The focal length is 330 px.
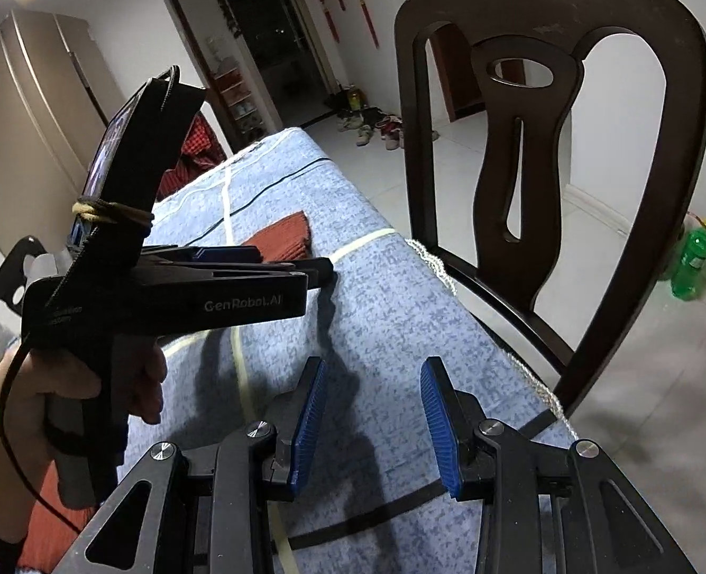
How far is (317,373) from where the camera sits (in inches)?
4.21

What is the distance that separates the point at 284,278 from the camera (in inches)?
5.44

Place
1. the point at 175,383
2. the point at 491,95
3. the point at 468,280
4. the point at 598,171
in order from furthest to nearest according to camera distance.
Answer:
the point at 598,171 → the point at 468,280 → the point at 491,95 → the point at 175,383

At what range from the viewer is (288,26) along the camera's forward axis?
8.566 feet

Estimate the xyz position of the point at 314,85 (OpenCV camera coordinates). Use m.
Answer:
(-0.458, -2.226, 3.116)

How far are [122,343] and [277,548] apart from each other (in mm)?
109

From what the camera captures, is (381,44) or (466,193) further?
(381,44)

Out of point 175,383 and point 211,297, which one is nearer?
point 211,297

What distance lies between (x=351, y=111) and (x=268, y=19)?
4.853 feet

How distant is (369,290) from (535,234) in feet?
0.82

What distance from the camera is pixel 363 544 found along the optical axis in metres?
0.10

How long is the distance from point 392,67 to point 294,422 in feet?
8.56

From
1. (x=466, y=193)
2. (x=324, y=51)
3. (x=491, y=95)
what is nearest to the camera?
(x=491, y=95)

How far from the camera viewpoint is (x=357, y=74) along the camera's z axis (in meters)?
2.60

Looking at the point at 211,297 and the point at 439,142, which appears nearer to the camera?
the point at 211,297

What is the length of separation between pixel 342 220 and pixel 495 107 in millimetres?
226

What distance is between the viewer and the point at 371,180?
1.83 metres

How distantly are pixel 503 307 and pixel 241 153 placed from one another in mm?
477

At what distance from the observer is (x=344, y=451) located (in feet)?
0.43

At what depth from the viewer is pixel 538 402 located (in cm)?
11.6

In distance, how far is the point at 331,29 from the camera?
2.41 metres

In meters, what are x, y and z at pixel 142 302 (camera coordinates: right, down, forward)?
(-0.073, 0.005, 0.096)

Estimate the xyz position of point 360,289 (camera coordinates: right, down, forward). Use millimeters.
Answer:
(4, 2, 193)
